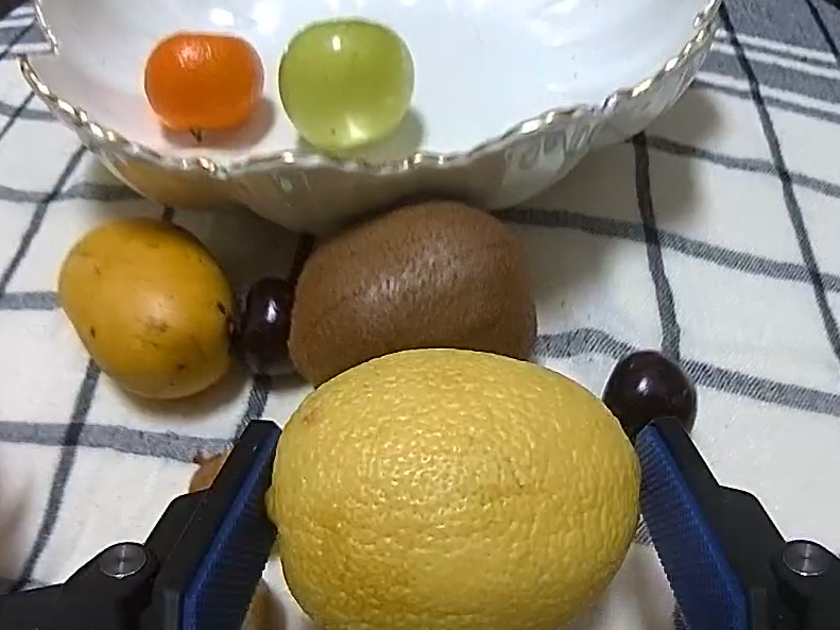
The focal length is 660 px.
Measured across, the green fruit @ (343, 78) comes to 4.6 centimeters.
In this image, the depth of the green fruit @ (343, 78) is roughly 20.7 centimeters.
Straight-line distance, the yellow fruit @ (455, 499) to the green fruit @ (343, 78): 15.7 centimeters.
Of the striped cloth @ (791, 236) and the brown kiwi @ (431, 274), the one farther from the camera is the striped cloth.
